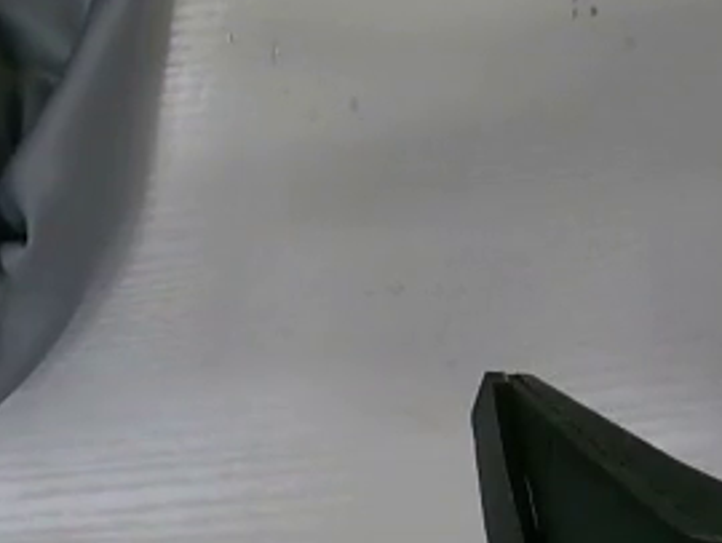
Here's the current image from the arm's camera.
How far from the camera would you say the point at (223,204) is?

26.0 centimetres.

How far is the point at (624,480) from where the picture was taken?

10.6 centimetres.

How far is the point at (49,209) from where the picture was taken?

22.9 centimetres.

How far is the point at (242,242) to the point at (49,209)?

5.2 centimetres.

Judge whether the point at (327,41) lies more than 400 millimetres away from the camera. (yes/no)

No.

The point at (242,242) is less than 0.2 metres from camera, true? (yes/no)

No.

